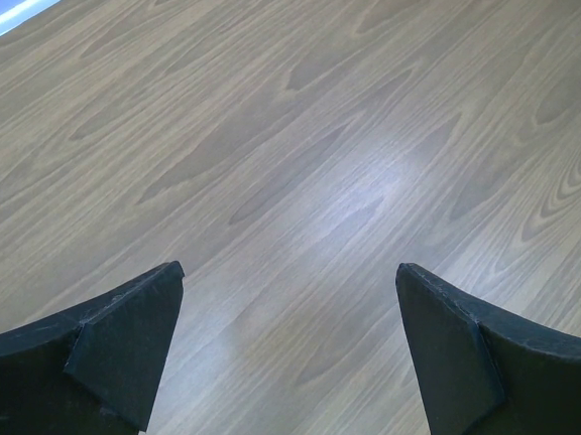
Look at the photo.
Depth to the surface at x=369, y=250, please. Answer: 0.375 metres.
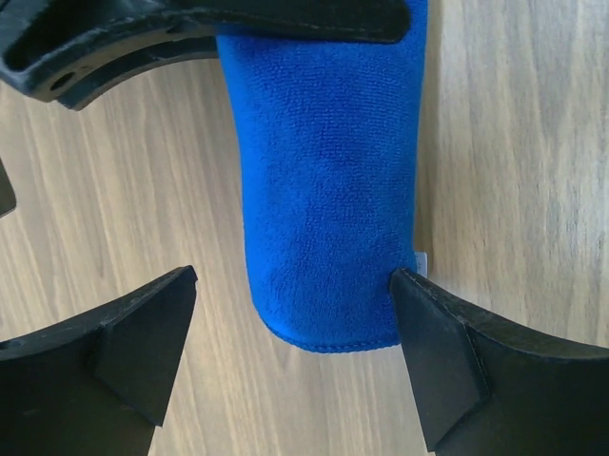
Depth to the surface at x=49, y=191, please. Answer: 0.281 metres.
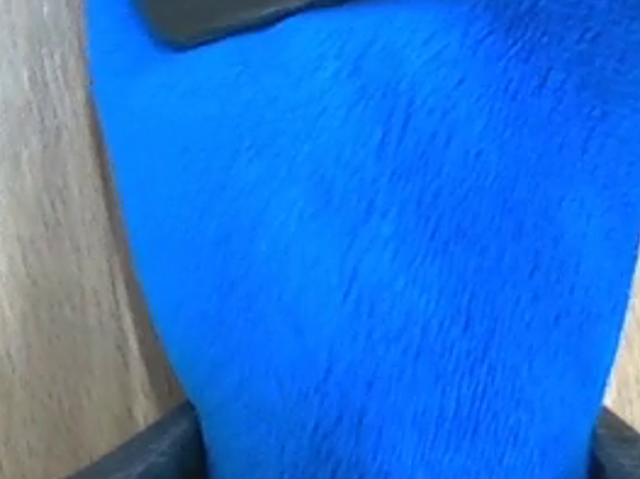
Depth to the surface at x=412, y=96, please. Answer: 0.111 metres.
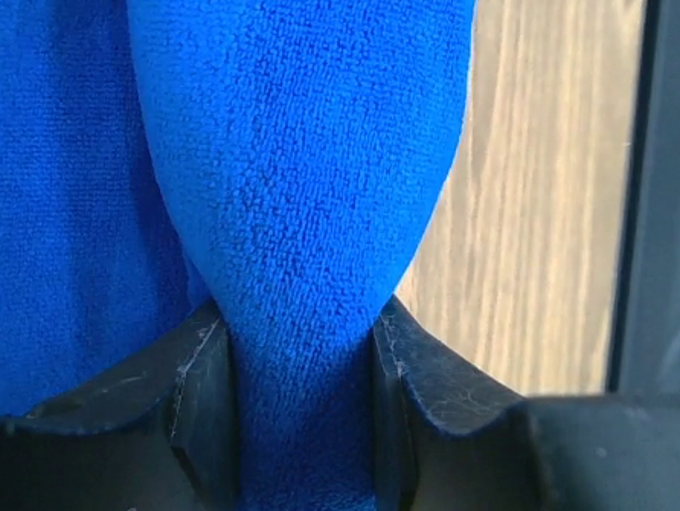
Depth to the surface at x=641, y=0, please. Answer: 0.273 metres.
